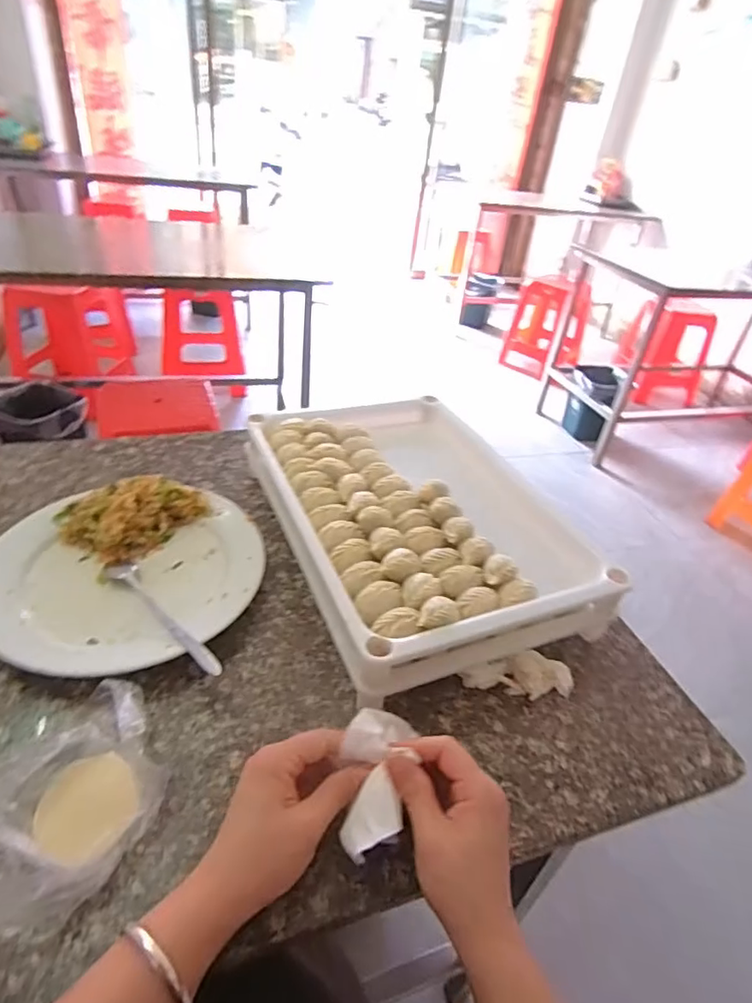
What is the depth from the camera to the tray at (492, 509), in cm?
58.0
